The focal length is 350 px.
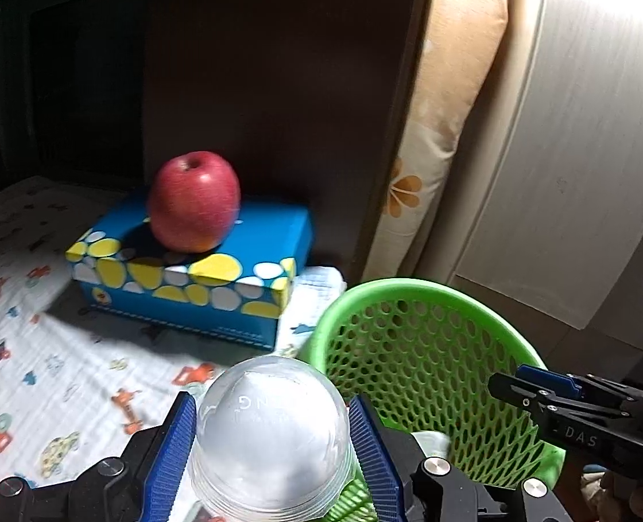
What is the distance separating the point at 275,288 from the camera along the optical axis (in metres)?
0.278

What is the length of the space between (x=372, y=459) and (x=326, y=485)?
1.60 inches

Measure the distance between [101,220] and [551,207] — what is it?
69.1cm

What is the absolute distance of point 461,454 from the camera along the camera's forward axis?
1.272 feet

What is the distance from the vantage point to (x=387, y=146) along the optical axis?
361mm

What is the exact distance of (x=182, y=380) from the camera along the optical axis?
0.927ft

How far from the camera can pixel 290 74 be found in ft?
1.091

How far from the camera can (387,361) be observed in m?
0.430

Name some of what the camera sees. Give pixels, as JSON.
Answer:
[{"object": "green mesh wastebasket", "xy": [392, 294]}, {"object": "clear domed plastic lid", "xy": [271, 455]}]

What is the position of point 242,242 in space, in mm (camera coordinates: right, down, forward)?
(-73, -18, 323)

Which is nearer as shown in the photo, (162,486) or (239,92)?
(162,486)

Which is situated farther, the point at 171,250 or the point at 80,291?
the point at 80,291

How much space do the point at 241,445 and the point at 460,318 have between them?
1.107ft

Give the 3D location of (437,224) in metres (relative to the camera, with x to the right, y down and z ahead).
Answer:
(0.290, -0.097, 0.851)

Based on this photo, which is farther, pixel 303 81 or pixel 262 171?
pixel 262 171

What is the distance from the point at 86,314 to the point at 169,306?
4.56 inches

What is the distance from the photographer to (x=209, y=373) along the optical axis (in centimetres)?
29.5

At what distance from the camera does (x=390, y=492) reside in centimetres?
7.0
